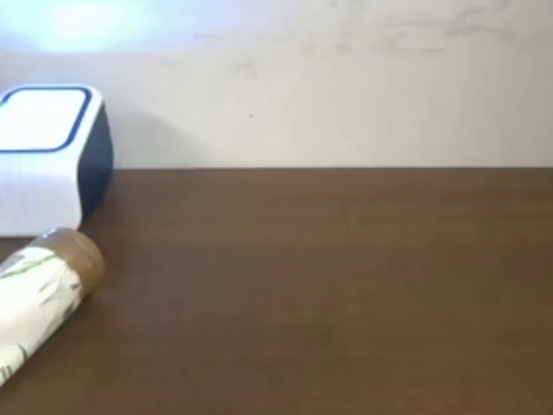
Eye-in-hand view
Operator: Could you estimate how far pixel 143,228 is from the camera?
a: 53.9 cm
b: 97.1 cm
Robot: a
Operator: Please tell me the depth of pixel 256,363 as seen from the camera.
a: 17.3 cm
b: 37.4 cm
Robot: b
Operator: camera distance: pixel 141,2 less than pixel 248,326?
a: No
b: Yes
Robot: a
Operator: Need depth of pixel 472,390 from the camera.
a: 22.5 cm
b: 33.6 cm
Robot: b
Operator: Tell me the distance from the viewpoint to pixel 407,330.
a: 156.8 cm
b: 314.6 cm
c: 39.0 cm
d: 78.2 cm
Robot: c
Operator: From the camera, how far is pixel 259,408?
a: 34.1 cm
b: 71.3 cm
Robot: a
